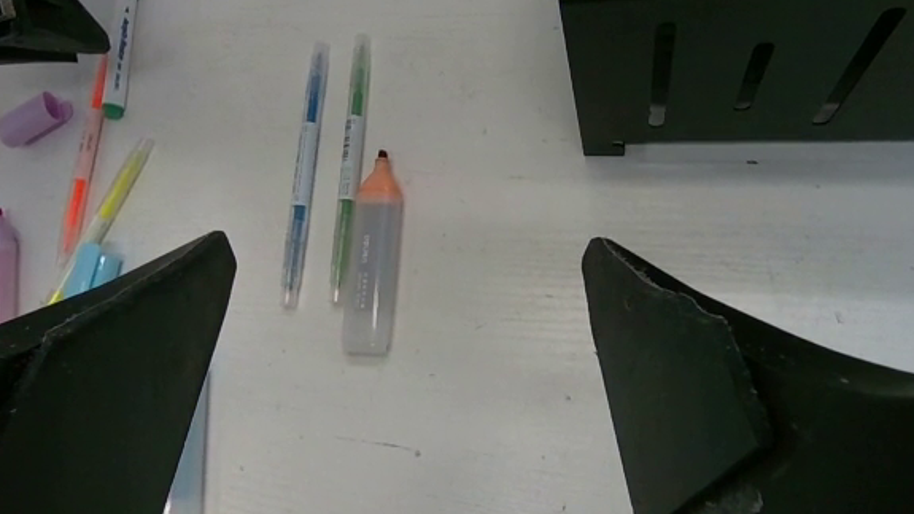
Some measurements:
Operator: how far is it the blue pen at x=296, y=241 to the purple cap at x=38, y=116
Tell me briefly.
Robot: roughly 21 centimetres
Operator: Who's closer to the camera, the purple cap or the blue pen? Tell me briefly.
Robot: Closer: the blue pen
